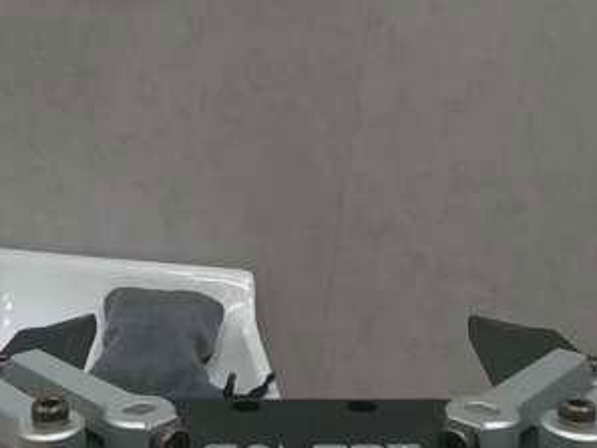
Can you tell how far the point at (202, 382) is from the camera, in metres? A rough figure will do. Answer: Approximately 0.59 metres
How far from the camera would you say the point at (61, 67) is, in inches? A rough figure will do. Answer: Approximately 26 inches
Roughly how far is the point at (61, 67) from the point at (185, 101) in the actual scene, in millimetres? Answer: Approximately 111 millimetres
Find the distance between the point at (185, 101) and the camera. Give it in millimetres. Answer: Approximately 678 millimetres
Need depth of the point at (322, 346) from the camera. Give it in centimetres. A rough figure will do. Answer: Approximately 77 centimetres
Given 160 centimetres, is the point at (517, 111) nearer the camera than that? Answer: Yep
